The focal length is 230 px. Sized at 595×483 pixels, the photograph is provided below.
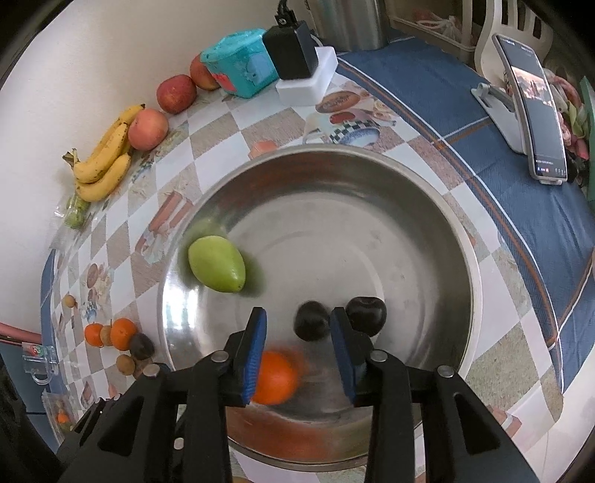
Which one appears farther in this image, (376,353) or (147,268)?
(147,268)

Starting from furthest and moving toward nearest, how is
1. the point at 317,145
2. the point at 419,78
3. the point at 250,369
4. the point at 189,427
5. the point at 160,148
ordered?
the point at 160,148 > the point at 419,78 > the point at 317,145 > the point at 250,369 > the point at 189,427

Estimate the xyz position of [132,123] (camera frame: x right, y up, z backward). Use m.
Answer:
(-0.263, 0.213, -0.248)

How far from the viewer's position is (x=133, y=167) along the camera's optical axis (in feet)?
0.972

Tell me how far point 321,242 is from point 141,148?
0.322 m

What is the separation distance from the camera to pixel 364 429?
0.370 ft

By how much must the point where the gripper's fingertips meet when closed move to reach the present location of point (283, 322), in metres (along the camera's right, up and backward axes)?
(-0.010, -0.012, -0.032)

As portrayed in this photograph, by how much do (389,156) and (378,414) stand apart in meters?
0.187

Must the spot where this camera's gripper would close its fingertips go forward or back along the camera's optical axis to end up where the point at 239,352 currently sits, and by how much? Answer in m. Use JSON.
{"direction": "back", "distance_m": 0.048}

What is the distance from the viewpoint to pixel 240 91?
23.9 cm

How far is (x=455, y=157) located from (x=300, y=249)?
16.3cm

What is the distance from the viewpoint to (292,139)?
8.04 inches

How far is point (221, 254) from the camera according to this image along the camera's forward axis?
154 mm

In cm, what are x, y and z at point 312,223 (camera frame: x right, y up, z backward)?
(1.2, 2.5, -17.4)

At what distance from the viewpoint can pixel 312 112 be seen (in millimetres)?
210

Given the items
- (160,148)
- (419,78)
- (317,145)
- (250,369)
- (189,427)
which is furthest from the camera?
(160,148)

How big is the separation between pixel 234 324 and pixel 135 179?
283 mm

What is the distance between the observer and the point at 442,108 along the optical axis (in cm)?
16.9

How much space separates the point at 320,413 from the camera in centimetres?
13.4

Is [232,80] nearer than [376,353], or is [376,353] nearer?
[376,353]

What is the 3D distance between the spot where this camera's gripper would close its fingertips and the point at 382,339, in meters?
0.061

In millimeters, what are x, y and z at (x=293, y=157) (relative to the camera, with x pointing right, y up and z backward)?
(-2, 75, -163)

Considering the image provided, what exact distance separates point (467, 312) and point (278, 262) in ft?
0.449

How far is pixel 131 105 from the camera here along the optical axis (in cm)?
28.8

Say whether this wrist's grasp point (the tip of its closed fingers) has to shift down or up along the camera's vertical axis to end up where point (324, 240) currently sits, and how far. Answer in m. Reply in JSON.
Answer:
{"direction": "up", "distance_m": 0.048}

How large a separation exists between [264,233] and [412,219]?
0.114m

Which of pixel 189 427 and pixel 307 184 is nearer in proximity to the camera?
pixel 189 427
